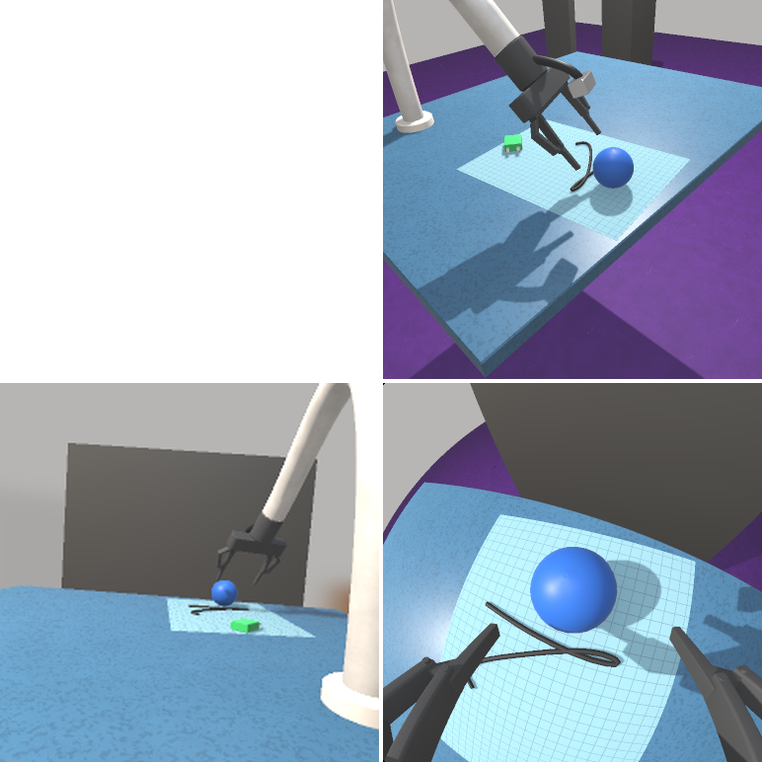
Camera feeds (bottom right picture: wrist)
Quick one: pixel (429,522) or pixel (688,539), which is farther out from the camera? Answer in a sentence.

Pixel (688,539) lies farther out.

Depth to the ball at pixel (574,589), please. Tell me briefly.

Depth: 110 millimeters.

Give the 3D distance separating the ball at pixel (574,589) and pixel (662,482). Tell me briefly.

Best guess: 499 millimeters.

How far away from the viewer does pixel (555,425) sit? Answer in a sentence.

That's 404 millimeters.

